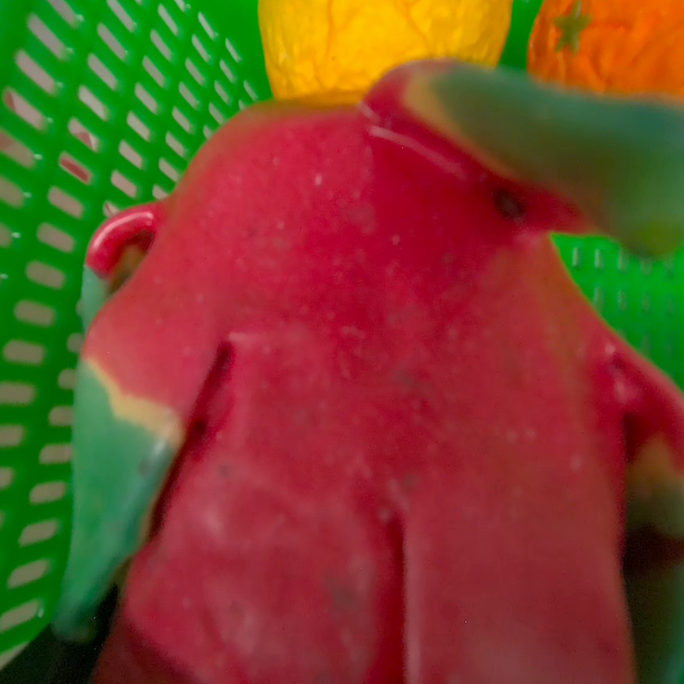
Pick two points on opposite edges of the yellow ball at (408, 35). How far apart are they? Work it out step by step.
True size ~ 6.1 cm
Endpoints: (262, 35), (506, 35)
Size in the image = 506 - 262 = 244 px
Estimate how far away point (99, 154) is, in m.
0.088
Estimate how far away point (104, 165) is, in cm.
8.9
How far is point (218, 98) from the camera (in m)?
0.123
